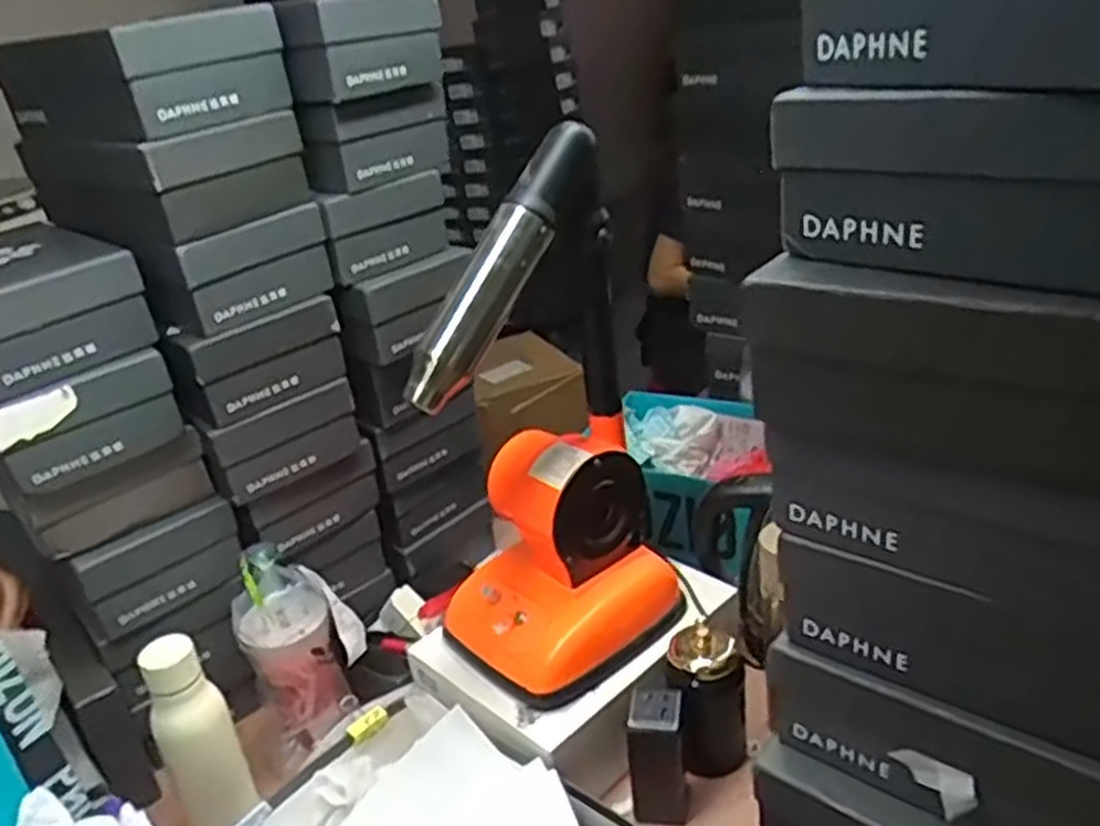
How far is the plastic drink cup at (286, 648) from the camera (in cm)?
92.6
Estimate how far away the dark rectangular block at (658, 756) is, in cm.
83.0
